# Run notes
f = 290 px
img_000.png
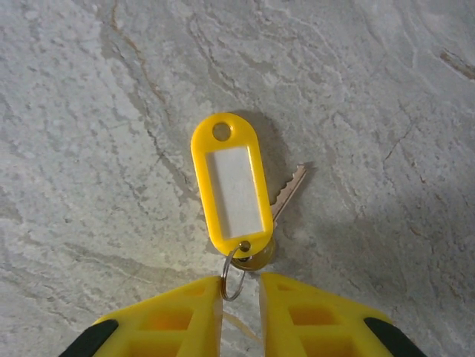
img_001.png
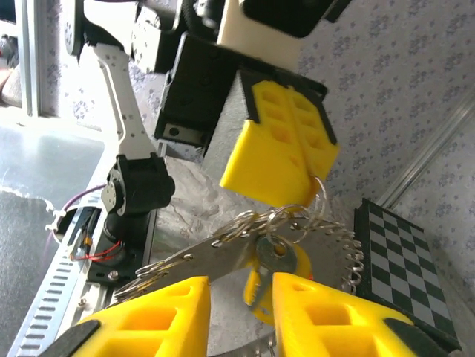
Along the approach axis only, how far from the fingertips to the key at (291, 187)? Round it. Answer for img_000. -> about 0.02m
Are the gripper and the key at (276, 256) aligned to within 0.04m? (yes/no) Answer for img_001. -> yes
